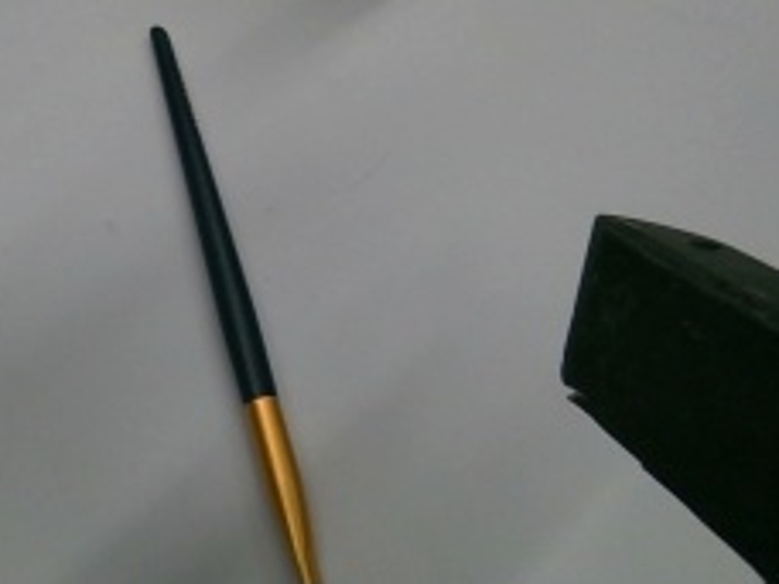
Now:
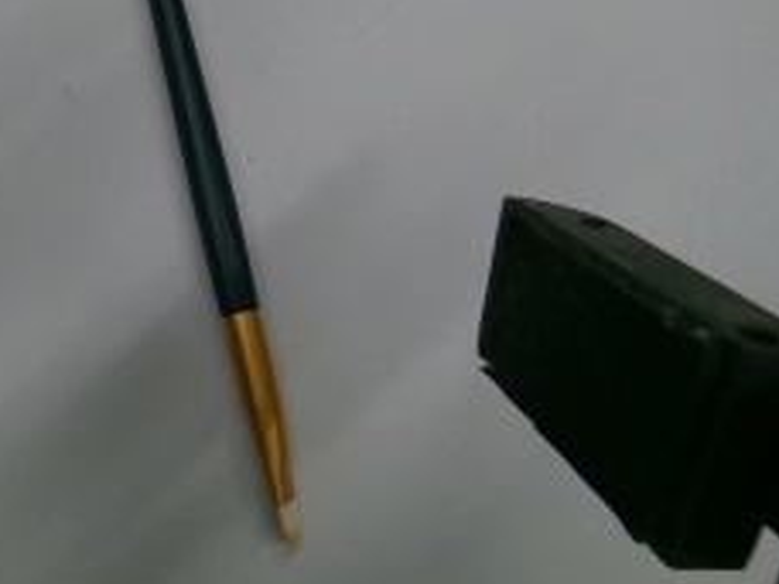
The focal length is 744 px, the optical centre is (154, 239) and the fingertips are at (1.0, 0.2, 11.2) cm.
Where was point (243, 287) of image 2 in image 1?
[263, 377]
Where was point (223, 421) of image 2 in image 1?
[242, 507]
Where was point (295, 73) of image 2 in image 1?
[304, 211]
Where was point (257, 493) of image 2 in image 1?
[284, 580]
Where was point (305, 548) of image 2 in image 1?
out of view
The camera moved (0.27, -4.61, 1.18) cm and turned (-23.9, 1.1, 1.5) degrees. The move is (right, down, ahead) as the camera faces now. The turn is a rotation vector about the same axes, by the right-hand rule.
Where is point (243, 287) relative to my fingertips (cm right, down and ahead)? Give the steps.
In image 1: (263, 377)
Lens distortion: small
Corrected for the turn = (263, 377) rotated by (23.9, -1.1, -1.5) degrees = (249, 59)
Shift in y = 59 - 287 = -228 px
Pixels from centre = 59 - 239 = -180 px
Depth = (focal length * move down - pixels from centre * move ahead) / shift = (744 * (-4.61) - (-180) * 1.18) / (-228) = (-3429.84 - (-212.4)) / (-228) = -3217.44 / (-228) = 14.1 cm
Right of the camera = (x - centre x) * depth / focal length = (243 - 154) * 14.1 / 744 = 1.7 cm
Down from the camera = (y - centre y) * depth / focal length = (287 - 239) * 14.1 / 744 = 0.9 cm
Offset = (right, down, depth) - fingertips = (1.7, 0.9, 14.1) - (1.0, 0.2, 11.2) = (0.7, 0.7, 2.9) cm
Between the fingers? no
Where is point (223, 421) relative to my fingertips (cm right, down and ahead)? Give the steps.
In image 1: (242, 507)
Lens distortion: small
Corrected for the turn = (242, 507) rotated by (23.9, -1.1, -1.5) degrees = (225, 184)
Shift in y = 184 - 421 = -237 px
Pixels from centre = 184 - 239 = -55 px
Depth = (focal length * move down - pixels from centre * move ahead) / shift = (744 * (-4.61) - (-55) * 1.18) / (-237) = (-3429.84 - (-64.9)) / (-237) = -3364.94 / (-237) = 14.2 cm
Right of the camera = (x - centre x) * depth / focal length = (223 - 154) * 14.2 / 744 = 1.3 cm
Down from the camera = (y - centre y) * depth / focal length = (421 - 239) * 14.2 / 744 = 3.5 cm
Offset = (right, down, depth) - fingertips = (1.3, 3.5, 14.2) - (1.0, 0.2, 11.2) = (0.3, 3.3, 3.0) cm
Between the fingers? no
